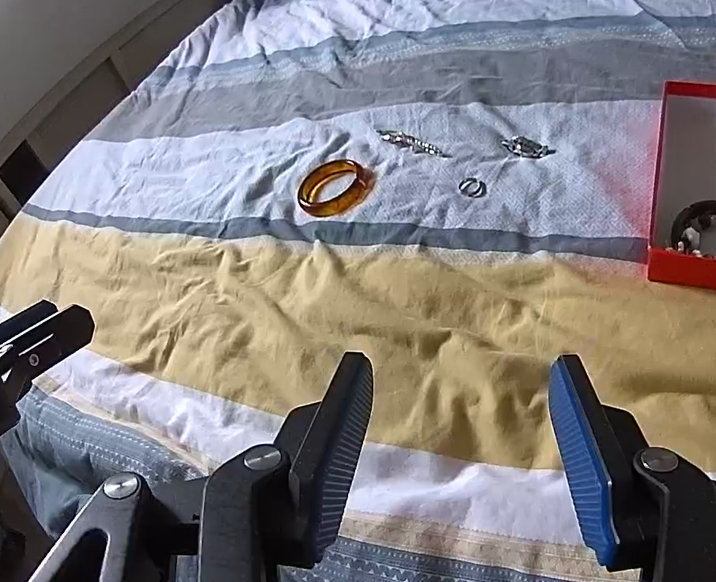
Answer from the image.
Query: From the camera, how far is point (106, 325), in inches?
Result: I'd estimate 20.3 inches.
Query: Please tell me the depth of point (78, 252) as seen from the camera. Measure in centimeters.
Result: Somewhere near 63.8 centimeters.
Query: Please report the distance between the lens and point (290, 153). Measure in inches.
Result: Point (290, 153) sits about 22.5 inches away.
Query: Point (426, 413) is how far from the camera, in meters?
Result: I'd say 0.313 meters.
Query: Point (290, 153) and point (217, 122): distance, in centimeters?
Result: About 23.9 centimeters, straight-line.
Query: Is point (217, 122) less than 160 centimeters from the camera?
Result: yes
